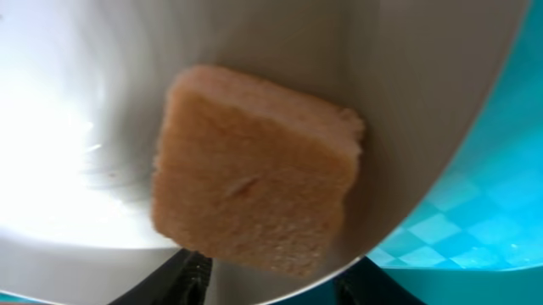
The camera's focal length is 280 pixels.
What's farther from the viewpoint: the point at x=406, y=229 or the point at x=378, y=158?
the point at x=406, y=229

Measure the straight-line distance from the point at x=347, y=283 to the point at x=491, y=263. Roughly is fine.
about 6 centimeters

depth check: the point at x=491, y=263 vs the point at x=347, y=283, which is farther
the point at x=491, y=263

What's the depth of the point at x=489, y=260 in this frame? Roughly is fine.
about 10 centimeters

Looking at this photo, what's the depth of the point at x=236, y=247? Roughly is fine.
about 7 centimeters

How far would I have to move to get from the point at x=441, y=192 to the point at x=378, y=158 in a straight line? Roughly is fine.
about 3 centimeters

